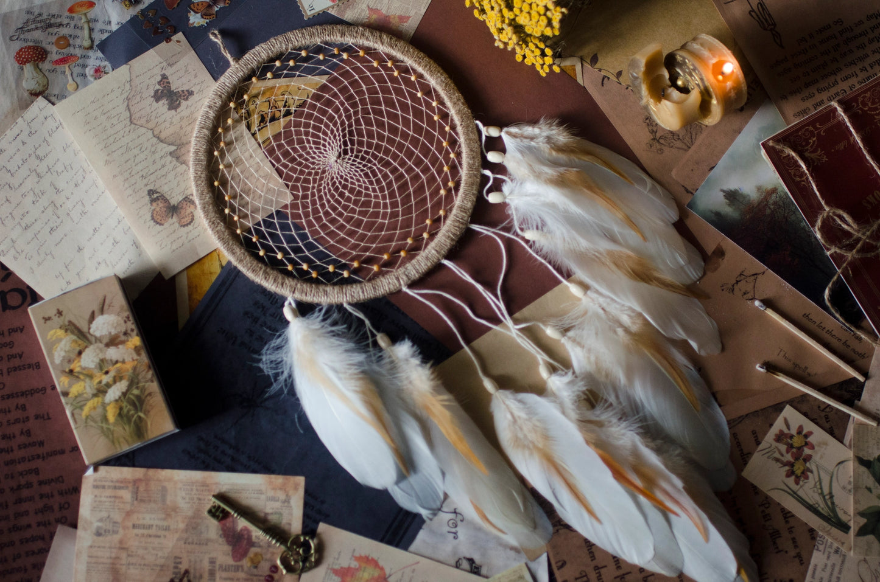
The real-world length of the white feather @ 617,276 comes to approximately 146 mm.
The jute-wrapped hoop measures 162 mm across.
